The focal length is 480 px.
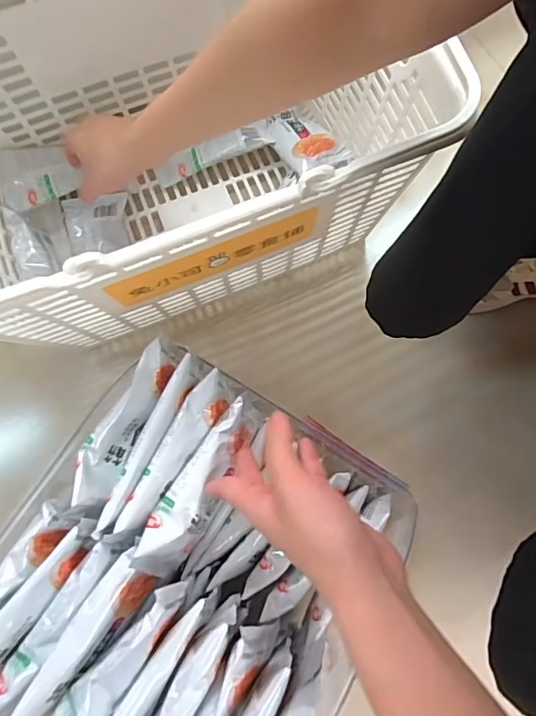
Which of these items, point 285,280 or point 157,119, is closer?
point 157,119

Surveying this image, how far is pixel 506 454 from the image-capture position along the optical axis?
493mm

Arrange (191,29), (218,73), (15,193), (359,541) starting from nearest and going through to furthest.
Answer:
1. (359,541)
2. (218,73)
3. (191,29)
4. (15,193)

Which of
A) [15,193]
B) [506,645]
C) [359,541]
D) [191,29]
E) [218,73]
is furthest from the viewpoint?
[15,193]

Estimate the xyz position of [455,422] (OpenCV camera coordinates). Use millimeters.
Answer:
(198, 59, 505)

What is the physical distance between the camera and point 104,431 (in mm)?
372

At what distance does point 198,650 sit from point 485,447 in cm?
32.1

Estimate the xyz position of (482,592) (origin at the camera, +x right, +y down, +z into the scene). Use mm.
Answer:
(199, 205, 463)

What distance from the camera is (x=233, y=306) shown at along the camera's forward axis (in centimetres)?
54.2

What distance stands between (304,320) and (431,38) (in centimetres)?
32.8

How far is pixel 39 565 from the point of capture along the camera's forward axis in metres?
0.371

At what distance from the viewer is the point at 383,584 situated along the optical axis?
25.2 cm

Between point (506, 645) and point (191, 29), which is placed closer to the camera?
point (506, 645)

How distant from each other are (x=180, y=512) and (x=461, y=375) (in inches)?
12.50

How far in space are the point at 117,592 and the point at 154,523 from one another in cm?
4.6

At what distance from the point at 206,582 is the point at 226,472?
0.086 meters

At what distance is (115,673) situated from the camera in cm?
34.8

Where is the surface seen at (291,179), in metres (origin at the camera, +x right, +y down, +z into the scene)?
(0.029, -0.205, 0.513)

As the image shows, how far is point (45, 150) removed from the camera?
0.529 meters

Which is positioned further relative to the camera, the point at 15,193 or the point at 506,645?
the point at 15,193

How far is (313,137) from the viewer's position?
51.0 centimetres

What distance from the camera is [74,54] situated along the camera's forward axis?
452mm

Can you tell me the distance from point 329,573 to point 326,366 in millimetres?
294
